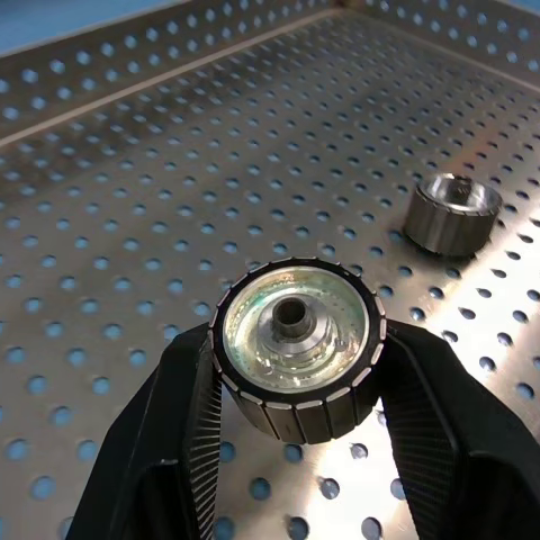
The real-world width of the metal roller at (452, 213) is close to four centimetres.
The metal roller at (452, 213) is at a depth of nineteen centimetres.
